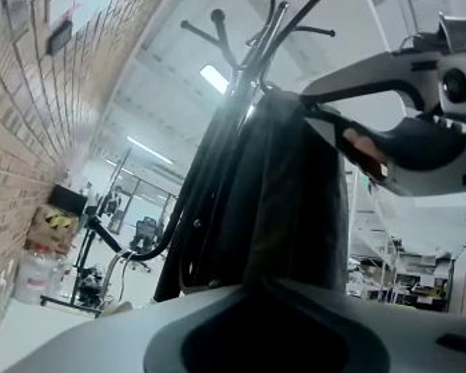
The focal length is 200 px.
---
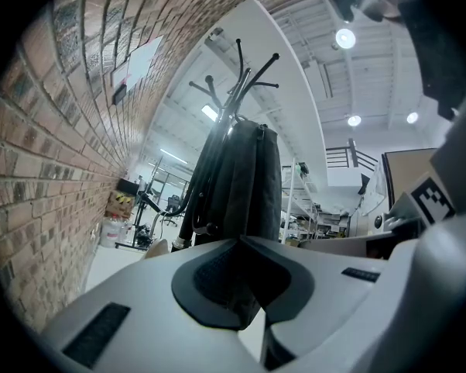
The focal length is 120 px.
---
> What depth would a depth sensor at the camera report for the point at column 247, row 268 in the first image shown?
150 millimetres
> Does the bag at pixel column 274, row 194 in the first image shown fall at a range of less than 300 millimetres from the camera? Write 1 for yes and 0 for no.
1
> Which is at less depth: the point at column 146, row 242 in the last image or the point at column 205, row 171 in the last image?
the point at column 205, row 171 in the last image
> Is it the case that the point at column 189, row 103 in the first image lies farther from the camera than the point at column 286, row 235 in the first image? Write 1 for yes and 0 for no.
1
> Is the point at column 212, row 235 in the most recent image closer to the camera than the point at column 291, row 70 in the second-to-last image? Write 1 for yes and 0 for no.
1
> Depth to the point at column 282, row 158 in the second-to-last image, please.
164 millimetres
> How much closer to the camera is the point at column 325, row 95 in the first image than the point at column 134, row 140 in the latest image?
1373 millimetres
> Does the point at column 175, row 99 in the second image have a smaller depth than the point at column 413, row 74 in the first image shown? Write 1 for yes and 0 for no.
0
